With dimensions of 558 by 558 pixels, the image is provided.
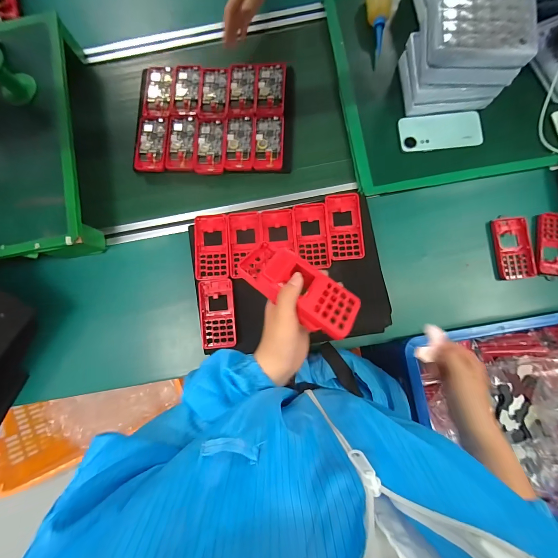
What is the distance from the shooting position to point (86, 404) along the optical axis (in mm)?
886

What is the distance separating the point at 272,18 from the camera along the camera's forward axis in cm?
66.8

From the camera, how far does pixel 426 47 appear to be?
49.0 centimetres

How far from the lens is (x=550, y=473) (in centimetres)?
47.4

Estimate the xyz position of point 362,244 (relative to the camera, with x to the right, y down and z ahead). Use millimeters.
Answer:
(153, -65, 517)

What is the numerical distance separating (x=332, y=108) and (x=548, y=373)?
663 millimetres

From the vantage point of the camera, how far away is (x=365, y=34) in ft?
2.012

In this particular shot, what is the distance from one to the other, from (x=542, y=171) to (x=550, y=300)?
268mm

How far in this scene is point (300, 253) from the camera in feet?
1.731

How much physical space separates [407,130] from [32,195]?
2.443 ft

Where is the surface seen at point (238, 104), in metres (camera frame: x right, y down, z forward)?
(-0.088, -0.383, 0.613)

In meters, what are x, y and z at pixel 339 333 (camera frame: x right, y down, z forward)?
(0.069, 0.062, 0.317)

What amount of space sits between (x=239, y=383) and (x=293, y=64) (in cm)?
69.0

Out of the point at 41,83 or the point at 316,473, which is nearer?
the point at 316,473

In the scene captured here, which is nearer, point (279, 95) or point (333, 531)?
point (333, 531)

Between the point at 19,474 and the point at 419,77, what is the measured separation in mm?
1566

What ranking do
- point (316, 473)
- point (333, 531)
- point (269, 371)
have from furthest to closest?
1. point (269, 371)
2. point (316, 473)
3. point (333, 531)

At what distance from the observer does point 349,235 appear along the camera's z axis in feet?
1.725

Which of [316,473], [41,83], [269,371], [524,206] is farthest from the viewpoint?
[524,206]

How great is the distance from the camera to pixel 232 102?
0.616 m

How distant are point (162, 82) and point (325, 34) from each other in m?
0.384

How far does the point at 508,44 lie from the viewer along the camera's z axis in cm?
45.6
